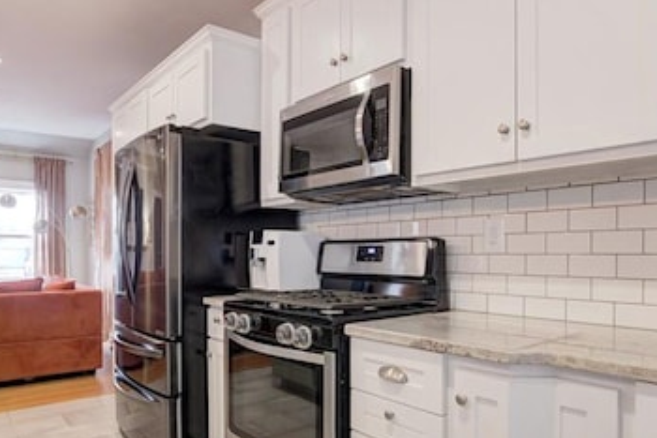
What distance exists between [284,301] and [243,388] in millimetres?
423

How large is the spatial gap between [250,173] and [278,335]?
45.5 inches

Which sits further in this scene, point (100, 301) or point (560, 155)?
point (100, 301)

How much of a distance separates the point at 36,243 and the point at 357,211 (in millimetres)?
5885

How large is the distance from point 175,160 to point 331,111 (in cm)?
83

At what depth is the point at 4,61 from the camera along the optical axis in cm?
423

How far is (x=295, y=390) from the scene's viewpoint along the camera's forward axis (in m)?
1.83

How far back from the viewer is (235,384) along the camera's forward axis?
2164mm

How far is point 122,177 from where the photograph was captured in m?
2.98

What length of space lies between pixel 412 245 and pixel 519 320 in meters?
0.51

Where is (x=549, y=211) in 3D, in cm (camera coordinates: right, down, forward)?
(78, -2, 188)

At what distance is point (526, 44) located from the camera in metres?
1.62

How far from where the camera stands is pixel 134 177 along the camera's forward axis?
2843 mm

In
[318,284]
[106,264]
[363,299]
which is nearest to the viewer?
[363,299]

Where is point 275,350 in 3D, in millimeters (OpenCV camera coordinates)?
(-200, 491, 1905)

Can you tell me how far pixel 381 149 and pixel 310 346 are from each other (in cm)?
77

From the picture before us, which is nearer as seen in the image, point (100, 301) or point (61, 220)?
point (100, 301)

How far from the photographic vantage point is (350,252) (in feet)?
8.03

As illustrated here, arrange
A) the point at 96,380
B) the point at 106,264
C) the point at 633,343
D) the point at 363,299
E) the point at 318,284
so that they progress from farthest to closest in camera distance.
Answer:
the point at 106,264 > the point at 96,380 > the point at 318,284 > the point at 363,299 > the point at 633,343

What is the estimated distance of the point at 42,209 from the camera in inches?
274

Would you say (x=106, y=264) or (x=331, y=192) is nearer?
(x=331, y=192)

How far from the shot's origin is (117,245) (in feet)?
9.87

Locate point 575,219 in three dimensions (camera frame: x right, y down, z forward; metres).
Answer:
(0.83, 0.01, 1.80)
